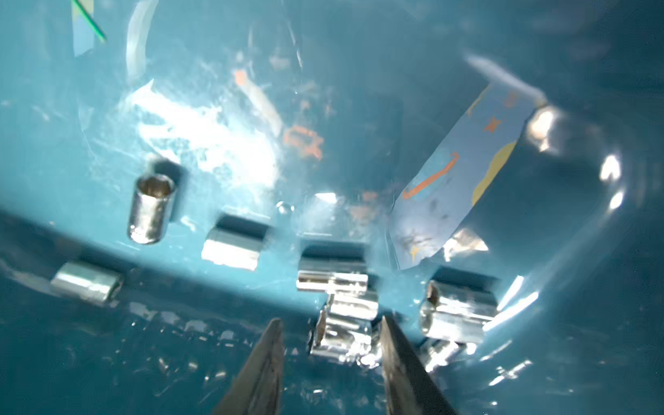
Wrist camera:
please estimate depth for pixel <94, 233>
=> 100 mm from the camera.
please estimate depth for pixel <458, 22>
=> 68 mm from the camera.
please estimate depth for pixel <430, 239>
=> 104 mm from the camera.
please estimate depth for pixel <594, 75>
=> 76 mm from the camera.
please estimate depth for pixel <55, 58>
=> 69 mm from the camera.
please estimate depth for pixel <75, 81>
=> 73 mm from the camera.
